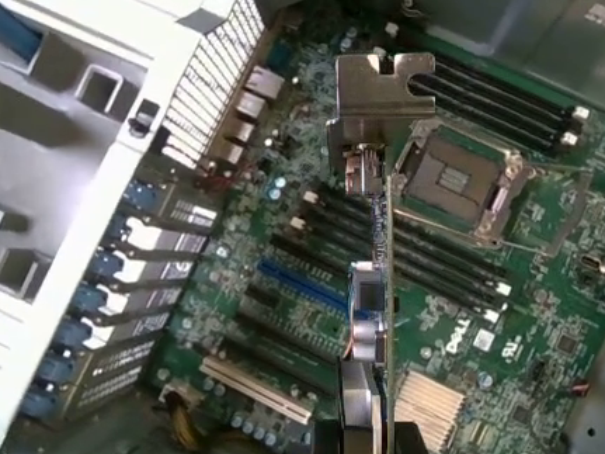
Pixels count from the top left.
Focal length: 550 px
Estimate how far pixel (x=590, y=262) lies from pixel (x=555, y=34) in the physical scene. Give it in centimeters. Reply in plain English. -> Close to 15.2 cm.
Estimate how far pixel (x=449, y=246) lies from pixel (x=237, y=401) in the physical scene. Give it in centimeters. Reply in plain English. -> Close to 18.9 cm.
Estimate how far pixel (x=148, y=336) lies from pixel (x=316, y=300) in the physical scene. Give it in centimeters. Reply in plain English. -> Close to 12.0 cm.
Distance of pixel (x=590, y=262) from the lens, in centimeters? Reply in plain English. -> 36.6 cm or so.
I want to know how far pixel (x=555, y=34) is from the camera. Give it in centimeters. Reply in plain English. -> Close to 32.9 cm.
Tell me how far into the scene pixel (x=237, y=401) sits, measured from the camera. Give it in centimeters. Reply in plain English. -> About 40.3 cm.
